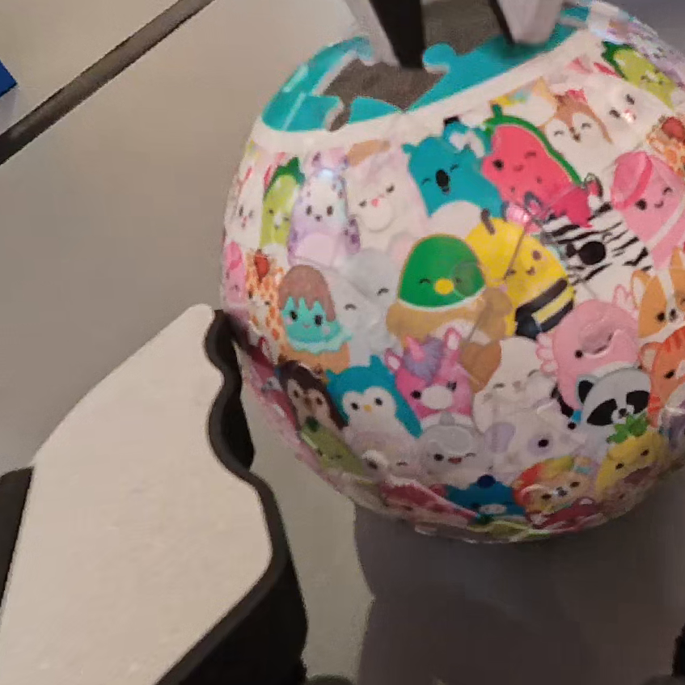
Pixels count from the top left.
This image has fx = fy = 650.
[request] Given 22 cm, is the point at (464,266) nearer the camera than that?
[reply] Yes.
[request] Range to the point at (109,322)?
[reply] The point at (109,322) sits about 29.6 cm away.
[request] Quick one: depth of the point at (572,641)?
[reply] Looks like 16.6 cm.
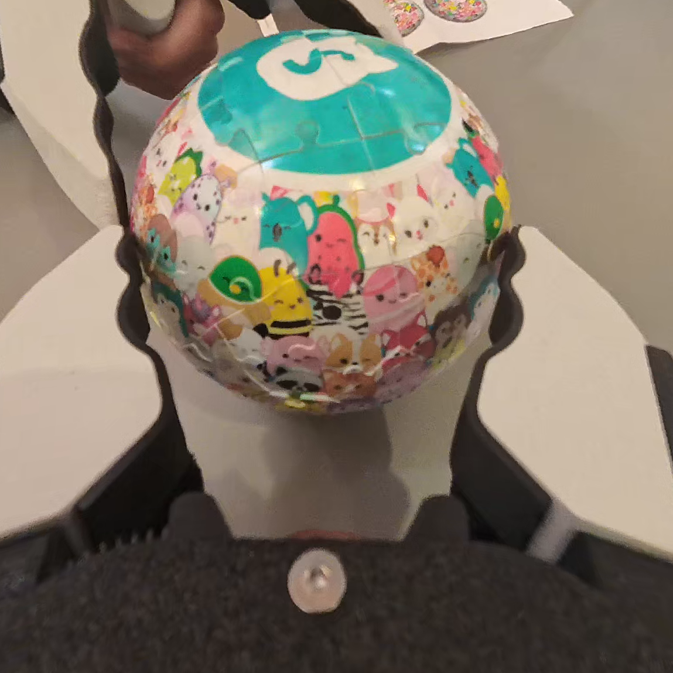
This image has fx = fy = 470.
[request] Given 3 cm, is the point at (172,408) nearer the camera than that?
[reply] No.
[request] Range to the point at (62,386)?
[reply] The point at (62,386) sits about 7.6 cm away.
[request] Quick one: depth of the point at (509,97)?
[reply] Looks like 27.8 cm.
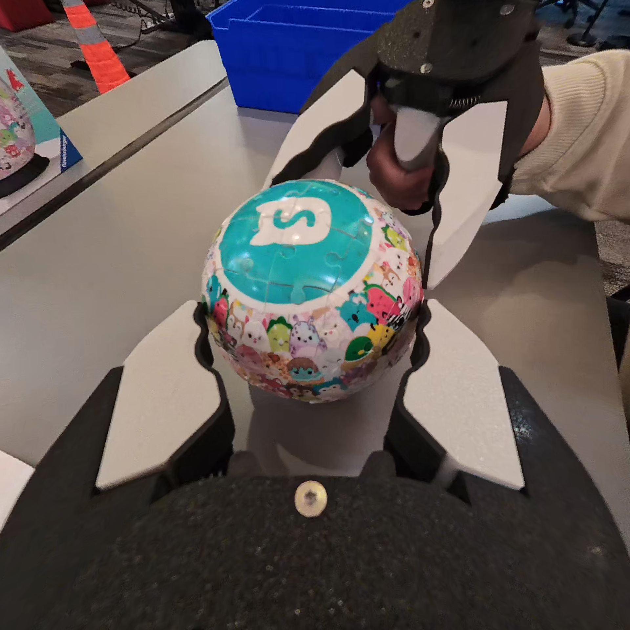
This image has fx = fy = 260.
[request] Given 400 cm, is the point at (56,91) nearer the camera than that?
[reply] Yes.
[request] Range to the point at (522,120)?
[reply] The point at (522,120) sits about 12.2 cm away.
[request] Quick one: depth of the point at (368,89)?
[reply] Looks like 15.7 cm.
